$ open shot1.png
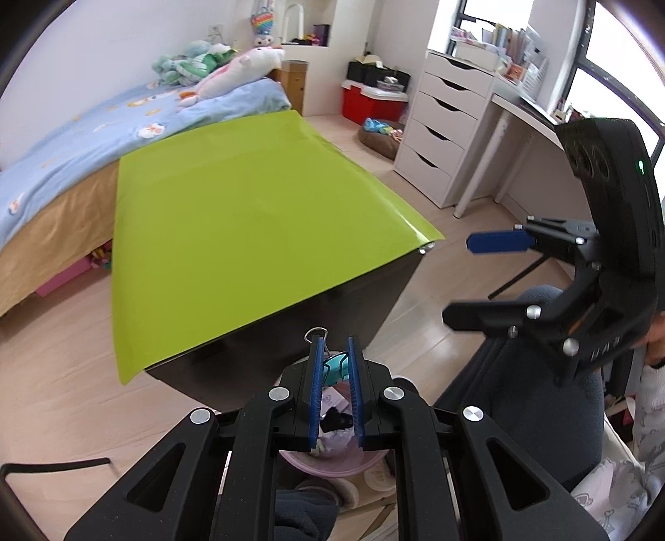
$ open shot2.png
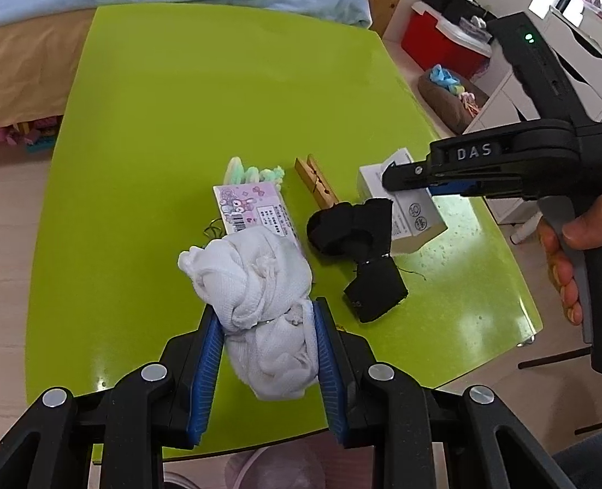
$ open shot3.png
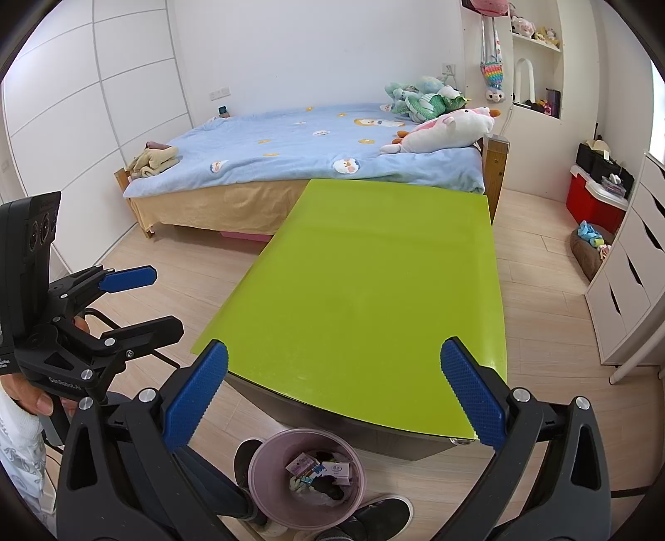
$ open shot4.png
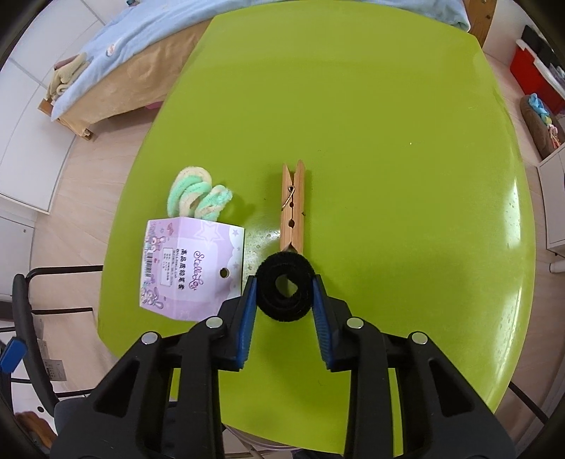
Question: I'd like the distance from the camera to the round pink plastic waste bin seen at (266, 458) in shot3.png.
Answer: The camera is 387 millimetres from the round pink plastic waste bin seen at (266, 458) in shot3.png.

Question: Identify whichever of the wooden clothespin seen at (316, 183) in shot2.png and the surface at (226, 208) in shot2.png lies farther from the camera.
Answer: The wooden clothespin seen at (316, 183) in shot2.png, I'd say.

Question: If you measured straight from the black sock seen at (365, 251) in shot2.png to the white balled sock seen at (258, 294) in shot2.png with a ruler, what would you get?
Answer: About 117 millimetres, straight-line.

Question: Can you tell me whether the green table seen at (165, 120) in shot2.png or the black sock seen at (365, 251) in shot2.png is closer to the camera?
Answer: Should be the black sock.

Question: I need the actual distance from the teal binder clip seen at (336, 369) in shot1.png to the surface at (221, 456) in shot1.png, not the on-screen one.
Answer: Best guess: 78 millimetres.

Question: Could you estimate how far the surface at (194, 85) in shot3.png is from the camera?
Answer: I'd estimate 1673 millimetres.

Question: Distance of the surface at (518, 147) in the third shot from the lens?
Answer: That's 1146 millimetres.

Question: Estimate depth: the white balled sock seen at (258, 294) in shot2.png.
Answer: It's roughly 108 millimetres from the lens.

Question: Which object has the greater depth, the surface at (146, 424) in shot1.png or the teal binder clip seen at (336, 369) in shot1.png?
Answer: I'd go with the surface at (146, 424) in shot1.png.

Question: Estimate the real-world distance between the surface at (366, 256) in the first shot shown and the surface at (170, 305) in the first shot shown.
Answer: It's about 236 millimetres.

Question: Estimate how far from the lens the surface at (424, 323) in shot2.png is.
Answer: The camera is 248 millimetres from the surface at (424, 323) in shot2.png.

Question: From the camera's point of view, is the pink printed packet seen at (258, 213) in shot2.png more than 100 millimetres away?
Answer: yes

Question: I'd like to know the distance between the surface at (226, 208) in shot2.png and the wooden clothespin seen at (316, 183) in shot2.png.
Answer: approx 90 millimetres

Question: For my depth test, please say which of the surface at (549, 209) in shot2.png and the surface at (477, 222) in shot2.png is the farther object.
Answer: It's the surface at (477, 222) in shot2.png.

